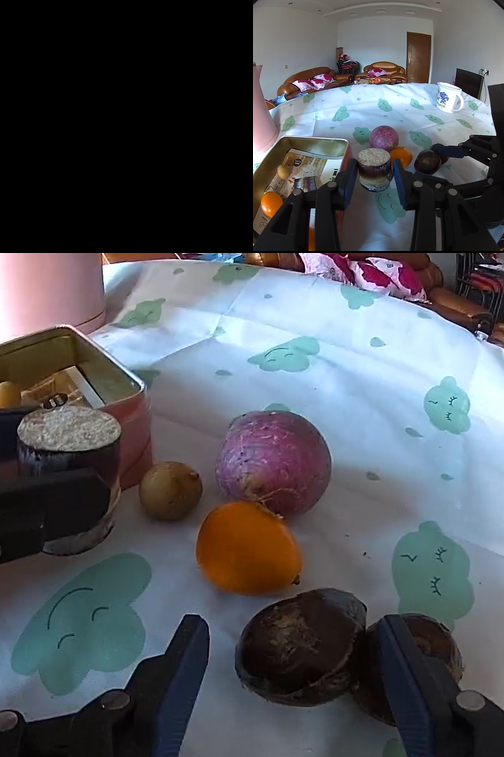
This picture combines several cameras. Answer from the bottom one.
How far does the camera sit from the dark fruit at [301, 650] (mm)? The dark fruit at [301, 650] sits about 105mm away.
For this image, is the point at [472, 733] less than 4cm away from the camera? no
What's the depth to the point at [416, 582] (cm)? Depth: 16.5cm.
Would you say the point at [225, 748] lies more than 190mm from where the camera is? no
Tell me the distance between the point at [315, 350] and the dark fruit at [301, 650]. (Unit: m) ~0.292m
